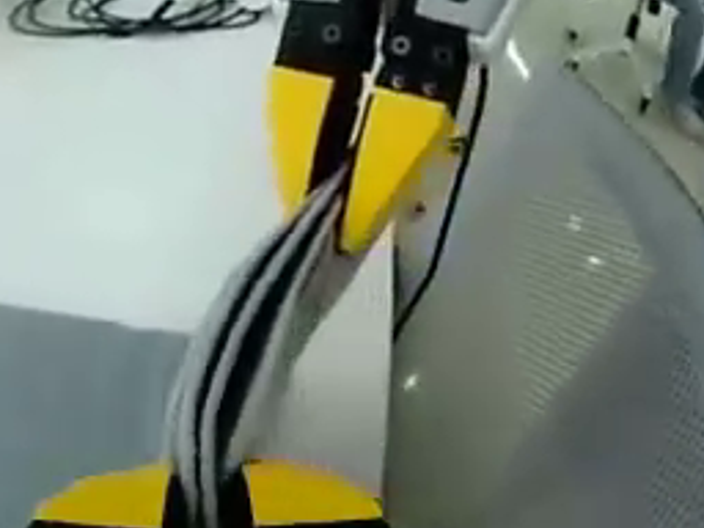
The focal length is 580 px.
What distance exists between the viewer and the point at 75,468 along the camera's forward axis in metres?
0.271

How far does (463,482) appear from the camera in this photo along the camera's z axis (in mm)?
298

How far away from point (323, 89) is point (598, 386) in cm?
19.5

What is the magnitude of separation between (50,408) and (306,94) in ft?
0.782

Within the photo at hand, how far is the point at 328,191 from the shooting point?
0.558 feet

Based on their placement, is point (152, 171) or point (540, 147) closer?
point (540, 147)

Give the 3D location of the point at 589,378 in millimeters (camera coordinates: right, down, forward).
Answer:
(118, 57, 266)

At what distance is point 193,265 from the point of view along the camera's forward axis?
1.236 ft

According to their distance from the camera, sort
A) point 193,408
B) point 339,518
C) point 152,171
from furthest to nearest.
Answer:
point 152,171, point 193,408, point 339,518

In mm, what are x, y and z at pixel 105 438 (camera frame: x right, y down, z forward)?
(-128, 98, 286)

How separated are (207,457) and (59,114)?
0.463 meters

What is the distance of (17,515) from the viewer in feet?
0.807

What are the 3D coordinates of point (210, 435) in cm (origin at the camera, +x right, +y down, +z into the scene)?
(-2.8, 3.6, 11.6)

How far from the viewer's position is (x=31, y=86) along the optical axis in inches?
19.60

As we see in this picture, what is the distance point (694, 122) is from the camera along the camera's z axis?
2298 mm

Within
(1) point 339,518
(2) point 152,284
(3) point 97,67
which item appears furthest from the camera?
(3) point 97,67

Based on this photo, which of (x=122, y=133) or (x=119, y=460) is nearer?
(x=119, y=460)

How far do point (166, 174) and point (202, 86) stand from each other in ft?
0.439

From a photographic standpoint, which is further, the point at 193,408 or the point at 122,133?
the point at 122,133

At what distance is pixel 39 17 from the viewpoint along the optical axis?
60.1cm

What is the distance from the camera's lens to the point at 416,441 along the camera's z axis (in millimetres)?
316

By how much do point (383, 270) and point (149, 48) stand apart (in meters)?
0.373

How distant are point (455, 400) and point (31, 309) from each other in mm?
266
